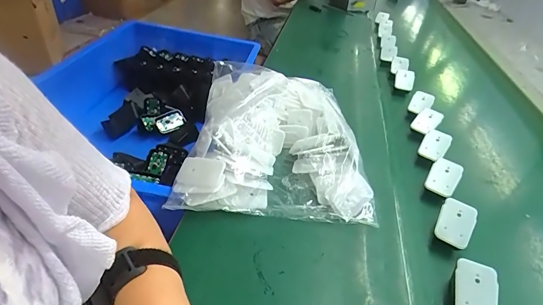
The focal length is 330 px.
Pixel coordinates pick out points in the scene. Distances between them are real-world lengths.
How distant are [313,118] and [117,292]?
1.329ft

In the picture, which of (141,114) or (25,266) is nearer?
(25,266)

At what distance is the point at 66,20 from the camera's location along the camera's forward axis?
6.730 ft

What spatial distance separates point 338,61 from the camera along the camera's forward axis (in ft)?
3.06

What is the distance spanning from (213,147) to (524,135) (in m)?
0.76

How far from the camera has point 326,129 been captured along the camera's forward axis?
56.4 centimetres

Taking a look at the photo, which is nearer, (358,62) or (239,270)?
(239,270)

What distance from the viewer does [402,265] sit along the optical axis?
405mm

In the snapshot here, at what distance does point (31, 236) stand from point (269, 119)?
1.309ft

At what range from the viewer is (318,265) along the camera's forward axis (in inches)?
16.14

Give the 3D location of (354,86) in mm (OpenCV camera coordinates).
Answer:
(234, -185, 937)

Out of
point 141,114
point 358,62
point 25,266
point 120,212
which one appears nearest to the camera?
point 25,266

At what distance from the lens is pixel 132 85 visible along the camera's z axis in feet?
2.67

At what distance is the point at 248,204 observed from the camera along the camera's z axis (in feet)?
1.51

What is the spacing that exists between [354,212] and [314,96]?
0.23 m

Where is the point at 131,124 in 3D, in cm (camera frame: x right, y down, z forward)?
(-31.7, -6.4, 75.2)

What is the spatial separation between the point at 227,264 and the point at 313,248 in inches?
4.34

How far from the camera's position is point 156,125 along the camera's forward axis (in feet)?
2.45

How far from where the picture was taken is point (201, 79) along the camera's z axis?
0.84 meters

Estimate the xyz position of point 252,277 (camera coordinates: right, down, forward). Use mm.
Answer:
(-23, 148, 392)

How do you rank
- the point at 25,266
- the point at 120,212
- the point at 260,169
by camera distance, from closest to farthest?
1. the point at 25,266
2. the point at 120,212
3. the point at 260,169

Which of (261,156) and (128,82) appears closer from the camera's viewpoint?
(261,156)

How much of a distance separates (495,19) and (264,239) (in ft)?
3.76
